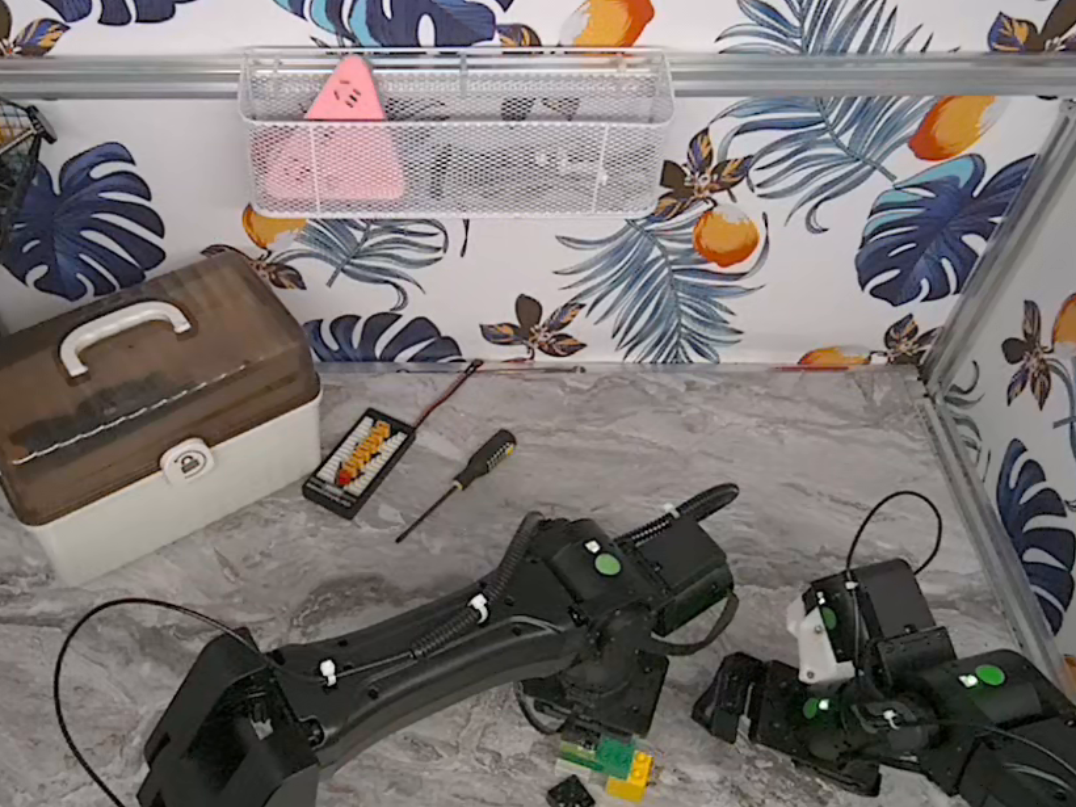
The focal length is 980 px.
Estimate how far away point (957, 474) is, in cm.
116.0
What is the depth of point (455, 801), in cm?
89.2
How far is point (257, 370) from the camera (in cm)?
98.0
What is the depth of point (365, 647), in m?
0.531
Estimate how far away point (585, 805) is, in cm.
87.4
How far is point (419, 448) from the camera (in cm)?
115.8
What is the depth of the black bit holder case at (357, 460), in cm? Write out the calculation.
Endpoints: (324, 506), (390, 414)
Physical size ≈ 13.7 cm
Size in the image = sqrt((390 - 324)^2 + (506 - 414)^2) = 113 px
Depth = focal length * physical size / size in the image = 980 * 13.7 / 113 = 118.8 cm
